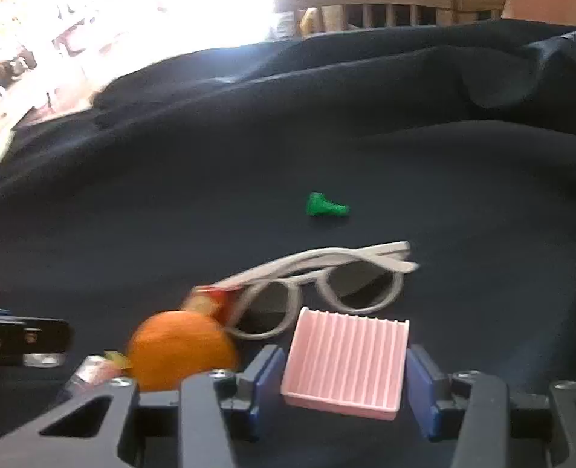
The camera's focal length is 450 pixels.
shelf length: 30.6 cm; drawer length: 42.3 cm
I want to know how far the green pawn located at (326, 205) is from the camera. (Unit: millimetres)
The camera is 312 mm from the green pawn located at (326, 205).

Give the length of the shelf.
30.6 cm

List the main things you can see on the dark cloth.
pink ribbed block, glasses, orange round object, small green piece

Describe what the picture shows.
A pink ribbed block, a pair of pale-framed glasses, a round orange object and a small green piece lie on a dark cloth, with dark gripper parts along the bottom edge.

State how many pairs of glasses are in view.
one

